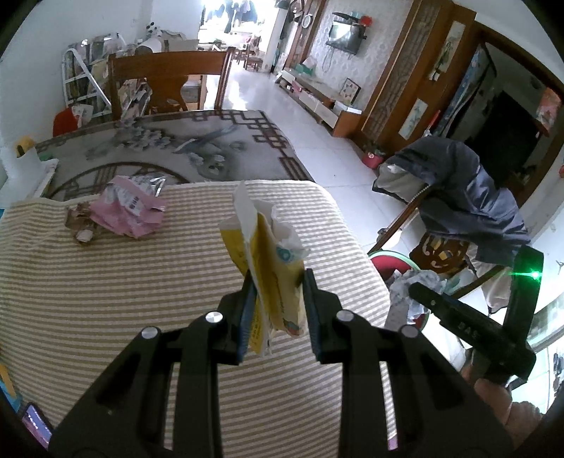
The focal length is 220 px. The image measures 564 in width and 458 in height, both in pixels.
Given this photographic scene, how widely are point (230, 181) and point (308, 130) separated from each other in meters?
2.257

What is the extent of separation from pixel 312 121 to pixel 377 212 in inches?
62.37

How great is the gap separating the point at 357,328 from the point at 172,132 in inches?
22.70

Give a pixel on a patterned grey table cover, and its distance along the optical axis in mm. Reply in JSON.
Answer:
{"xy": [183, 148], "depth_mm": 445}

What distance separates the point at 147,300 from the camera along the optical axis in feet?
0.762

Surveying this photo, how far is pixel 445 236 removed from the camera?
1.766 ft

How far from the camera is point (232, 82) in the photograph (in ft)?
9.960

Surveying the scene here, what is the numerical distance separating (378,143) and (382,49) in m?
1.262

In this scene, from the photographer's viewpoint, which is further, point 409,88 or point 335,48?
point 335,48

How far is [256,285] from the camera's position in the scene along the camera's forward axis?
0.347 ft

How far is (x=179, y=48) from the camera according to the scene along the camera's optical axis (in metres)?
2.077

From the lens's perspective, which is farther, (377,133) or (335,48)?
(335,48)

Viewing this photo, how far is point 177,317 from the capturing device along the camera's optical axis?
0.761 feet

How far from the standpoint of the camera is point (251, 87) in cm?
303.5

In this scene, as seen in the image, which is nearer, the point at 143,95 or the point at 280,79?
the point at 143,95

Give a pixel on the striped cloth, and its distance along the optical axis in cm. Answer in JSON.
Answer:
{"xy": [141, 299], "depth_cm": 22.9}

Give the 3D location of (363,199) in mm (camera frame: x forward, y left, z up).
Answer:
(1792, -722, 188)

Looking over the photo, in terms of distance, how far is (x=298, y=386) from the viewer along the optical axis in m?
0.212

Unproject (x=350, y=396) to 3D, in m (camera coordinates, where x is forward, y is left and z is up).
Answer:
(0.041, -0.019, -0.047)
